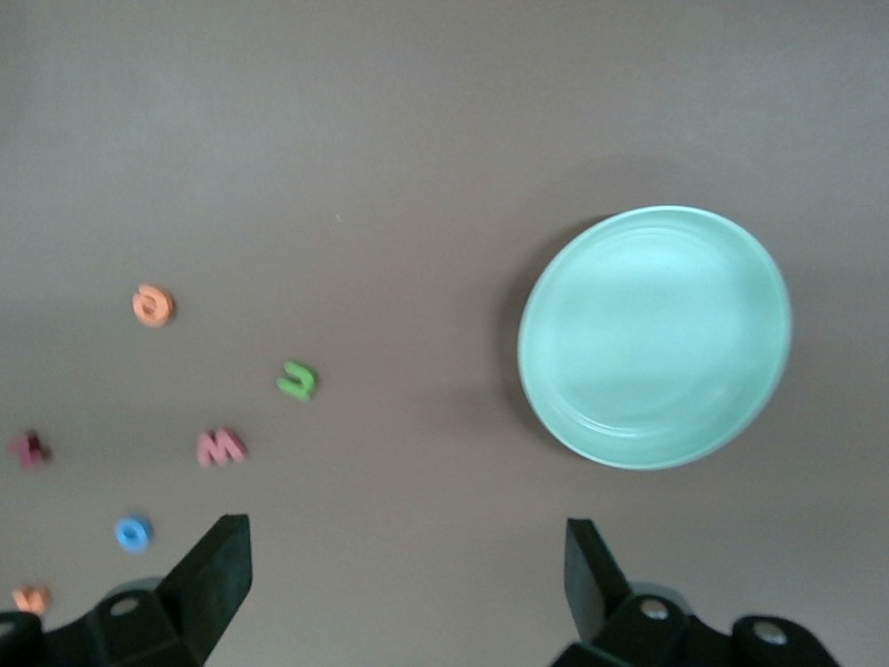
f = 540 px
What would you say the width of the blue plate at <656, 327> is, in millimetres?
Probably around 199 mm.
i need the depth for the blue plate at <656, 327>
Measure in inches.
Roughly 16.0 in from the viewpoint.
